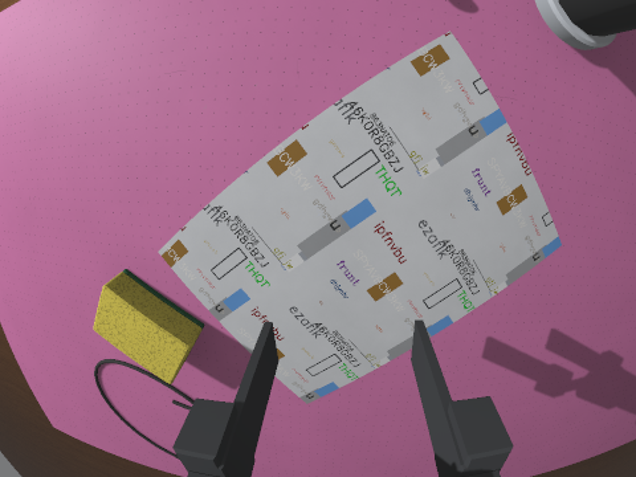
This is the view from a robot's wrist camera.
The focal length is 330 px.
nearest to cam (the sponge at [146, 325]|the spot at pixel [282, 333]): the sponge at [146, 325]
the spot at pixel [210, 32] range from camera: 8.1 inches
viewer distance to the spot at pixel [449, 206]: 9.3 inches
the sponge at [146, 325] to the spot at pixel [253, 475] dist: 11.4 inches
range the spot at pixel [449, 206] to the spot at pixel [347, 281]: 4.0 inches
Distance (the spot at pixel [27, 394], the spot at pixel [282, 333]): 104.5 inches
